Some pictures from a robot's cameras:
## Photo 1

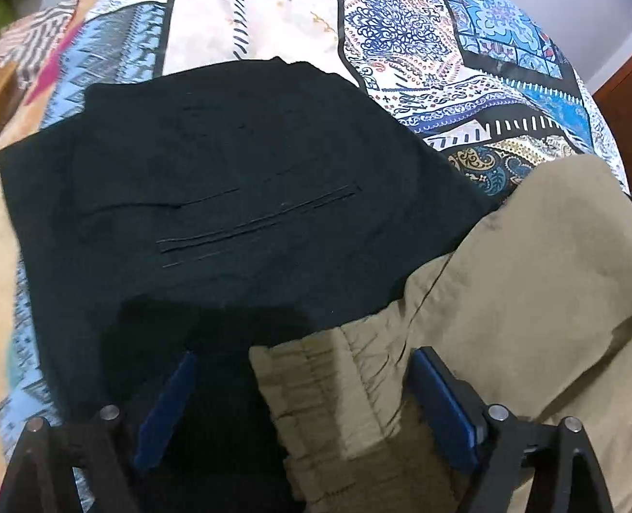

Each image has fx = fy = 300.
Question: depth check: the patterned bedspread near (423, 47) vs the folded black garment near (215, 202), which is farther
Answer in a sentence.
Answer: The farther one is the patterned bedspread.

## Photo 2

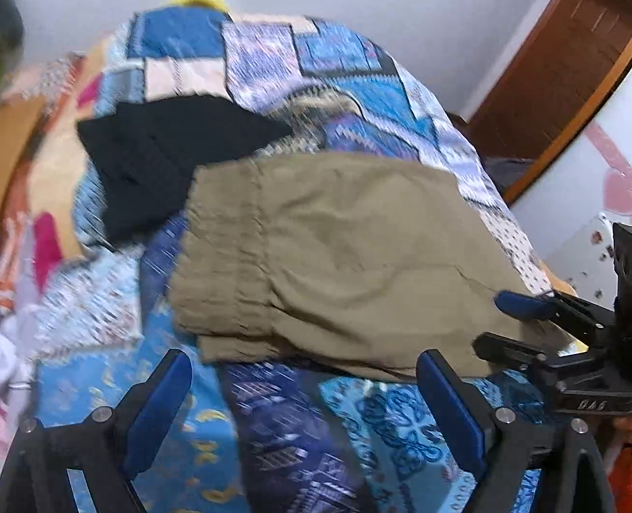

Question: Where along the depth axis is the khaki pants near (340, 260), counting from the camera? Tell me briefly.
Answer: Estimated at 17.8 centimeters.

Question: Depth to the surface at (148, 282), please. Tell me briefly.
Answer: Somewhere near 21.5 centimeters.

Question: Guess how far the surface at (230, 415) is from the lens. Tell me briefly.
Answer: About 12.5 centimeters.

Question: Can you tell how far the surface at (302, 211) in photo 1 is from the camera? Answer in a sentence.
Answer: Its depth is about 14.2 centimeters.

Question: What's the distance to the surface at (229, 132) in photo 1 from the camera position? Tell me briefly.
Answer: 15.2 centimeters from the camera.

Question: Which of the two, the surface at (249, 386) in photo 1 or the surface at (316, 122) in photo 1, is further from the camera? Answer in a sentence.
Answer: The surface at (316, 122) in photo 1 is further away.

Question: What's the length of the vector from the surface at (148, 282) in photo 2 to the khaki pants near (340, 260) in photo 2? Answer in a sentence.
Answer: I get 15.7 centimeters.

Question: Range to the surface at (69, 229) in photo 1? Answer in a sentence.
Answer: That's 10.6 centimeters.

